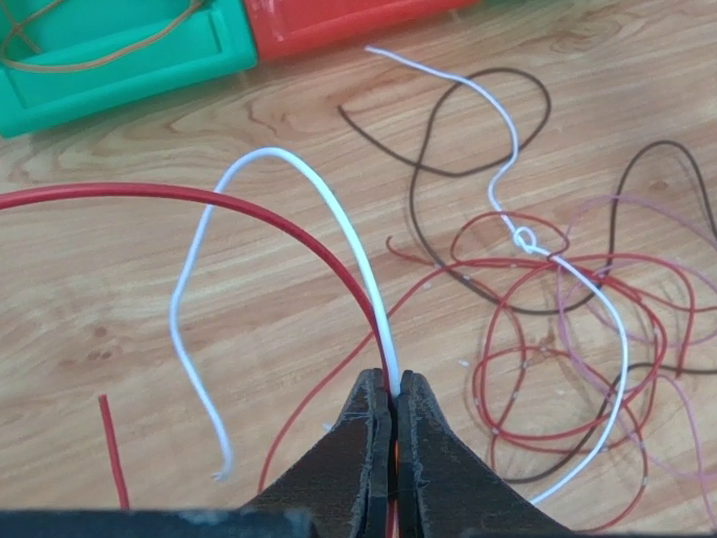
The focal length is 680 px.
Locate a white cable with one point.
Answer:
(299, 167)

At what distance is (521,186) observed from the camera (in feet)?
1.102

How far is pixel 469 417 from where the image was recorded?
0.286 meters

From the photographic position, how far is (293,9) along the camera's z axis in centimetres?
32.7

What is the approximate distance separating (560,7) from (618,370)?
8.45 inches

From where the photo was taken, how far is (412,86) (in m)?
0.361

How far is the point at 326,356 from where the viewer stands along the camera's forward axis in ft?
0.974

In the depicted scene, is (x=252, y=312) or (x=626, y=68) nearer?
(x=252, y=312)

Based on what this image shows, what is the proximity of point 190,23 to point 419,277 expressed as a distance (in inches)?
6.11

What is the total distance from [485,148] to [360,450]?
272 millimetres

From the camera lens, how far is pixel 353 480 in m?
0.085

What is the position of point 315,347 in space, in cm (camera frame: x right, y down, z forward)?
(-1.9, 3.5, 29.9)

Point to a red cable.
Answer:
(3, 204)

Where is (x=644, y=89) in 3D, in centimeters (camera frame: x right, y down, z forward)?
(15.6, -9.7, 36.4)

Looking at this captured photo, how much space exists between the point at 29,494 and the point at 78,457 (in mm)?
22

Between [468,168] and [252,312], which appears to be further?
[468,168]

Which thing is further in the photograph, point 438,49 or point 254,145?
point 438,49

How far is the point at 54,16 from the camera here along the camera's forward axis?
1.217 feet

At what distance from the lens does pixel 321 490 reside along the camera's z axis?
0.268 ft
